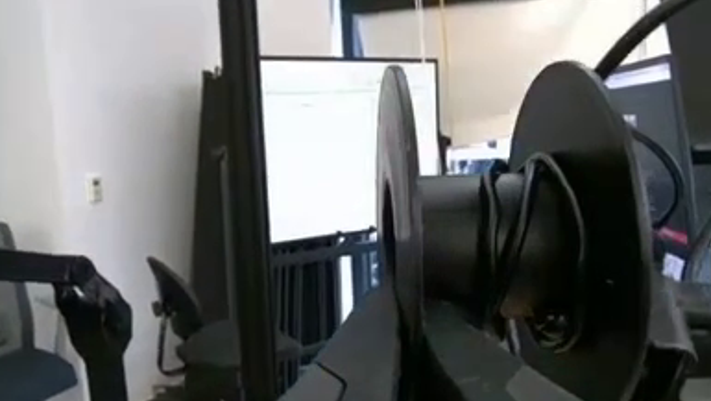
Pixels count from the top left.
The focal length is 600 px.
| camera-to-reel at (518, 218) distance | 14 centimeters |
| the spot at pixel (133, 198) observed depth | 292 centimeters |
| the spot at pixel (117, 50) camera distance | 283 centimeters |
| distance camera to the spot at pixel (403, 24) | 340 centimeters |
